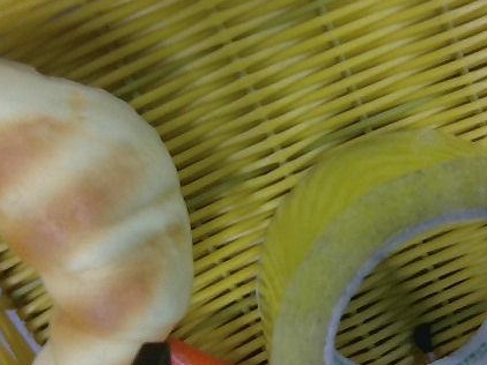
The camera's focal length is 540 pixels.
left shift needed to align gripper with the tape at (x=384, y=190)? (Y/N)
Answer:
N
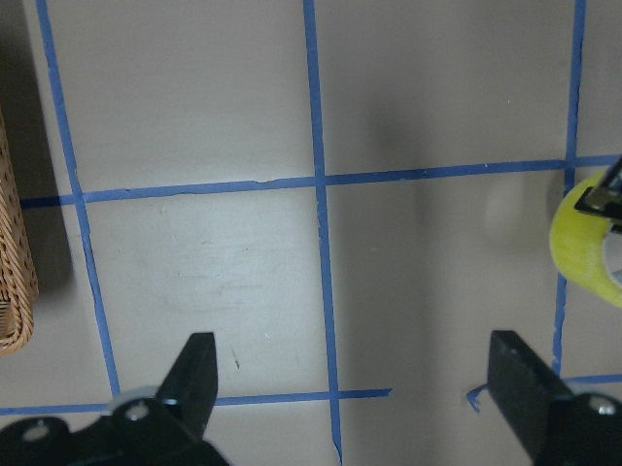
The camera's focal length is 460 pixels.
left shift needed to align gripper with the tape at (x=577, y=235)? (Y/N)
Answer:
N
